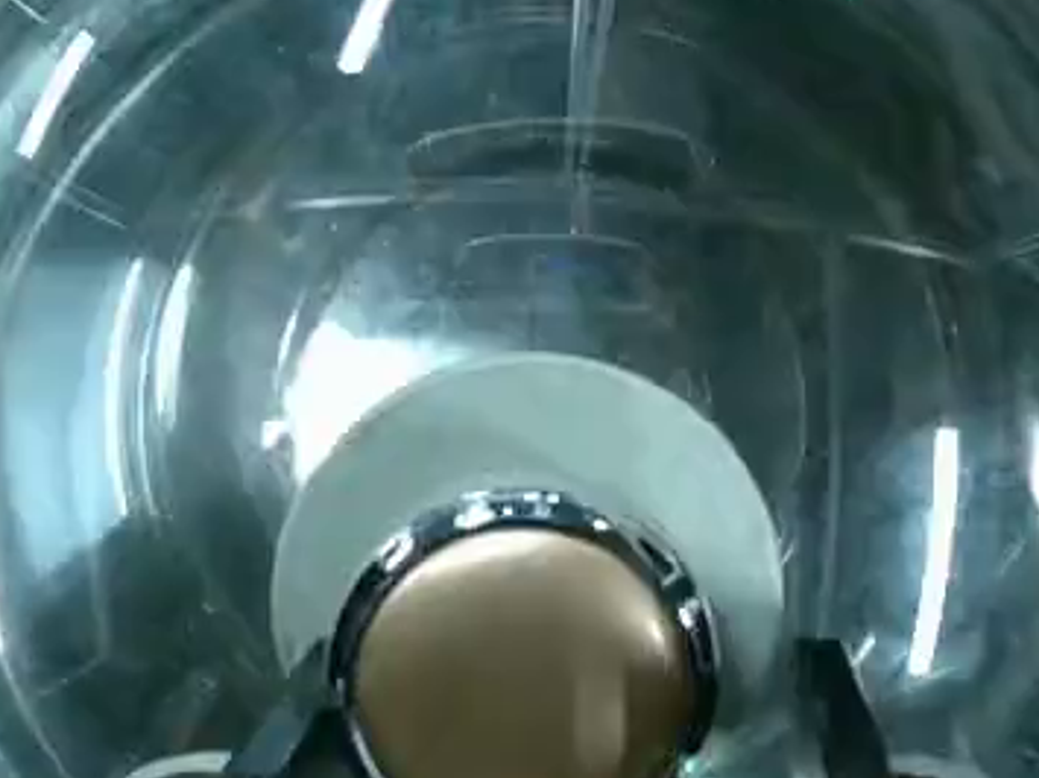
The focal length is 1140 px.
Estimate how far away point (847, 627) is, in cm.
21.0
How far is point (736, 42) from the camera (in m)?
0.205
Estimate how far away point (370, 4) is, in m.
0.197
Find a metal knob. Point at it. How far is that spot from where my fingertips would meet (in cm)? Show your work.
Where the fingertips would meet: pixel (585, 688), depth ≈ 15.6 cm
Metal knob: pixel (528, 662), depth ≈ 12.7 cm
Ahead = object depth − fingertip depth = 12.7 − 15.6 = -2.9 cm
Right of the fingertips ≈ -0.5 cm
Down from the fingertips ≈ -1.2 cm
Straight-line distance = √(ahead² + right² + down²) = √((-2.9)² + (-0.5)² + (-1.2)²) = 3.2 cm
